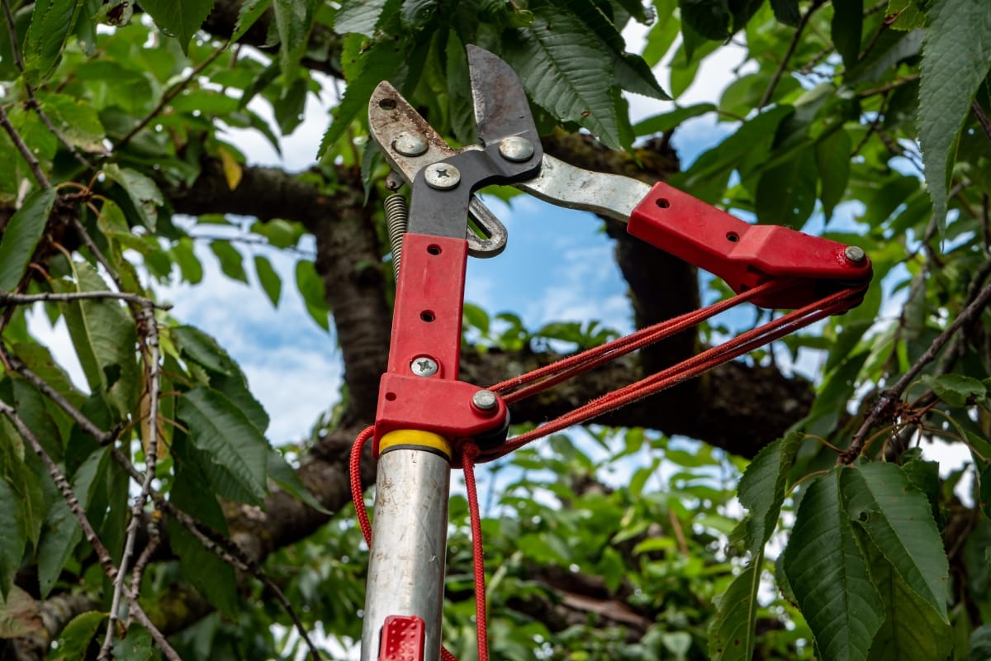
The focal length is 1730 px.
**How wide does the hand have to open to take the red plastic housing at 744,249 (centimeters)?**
Maybe 3.0 centimeters.

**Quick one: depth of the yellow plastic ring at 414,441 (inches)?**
The depth is 29.2 inches.

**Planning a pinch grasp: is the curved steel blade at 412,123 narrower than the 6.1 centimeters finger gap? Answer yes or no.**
Yes

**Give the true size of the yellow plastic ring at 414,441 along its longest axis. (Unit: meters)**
I'd put the yellow plastic ring at 414,441 at 0.031 meters.

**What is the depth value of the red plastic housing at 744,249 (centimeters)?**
Estimated at 80.4 centimeters.

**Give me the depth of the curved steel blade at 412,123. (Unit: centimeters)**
It's about 84.0 centimeters away.

